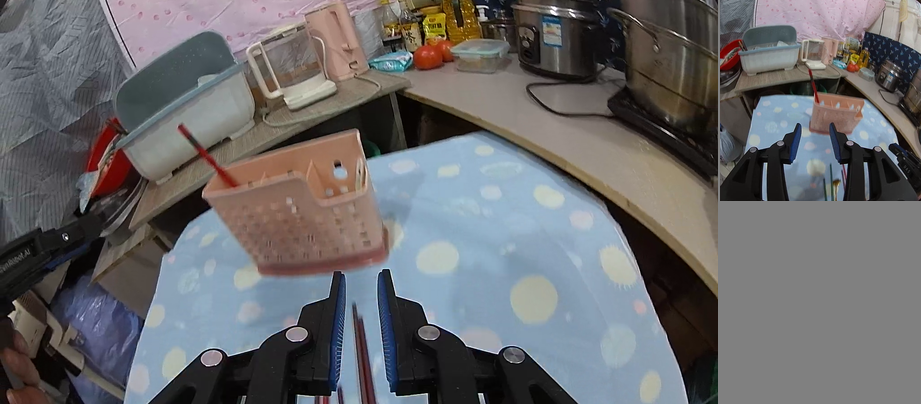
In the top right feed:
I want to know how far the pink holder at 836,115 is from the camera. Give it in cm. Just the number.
29.6

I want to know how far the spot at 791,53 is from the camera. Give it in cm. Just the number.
52.1

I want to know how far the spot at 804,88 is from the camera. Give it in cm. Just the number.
79.5

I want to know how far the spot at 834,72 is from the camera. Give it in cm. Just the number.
71.7

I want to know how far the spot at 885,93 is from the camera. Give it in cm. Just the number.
70.1

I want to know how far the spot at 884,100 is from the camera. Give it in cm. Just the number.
60.0

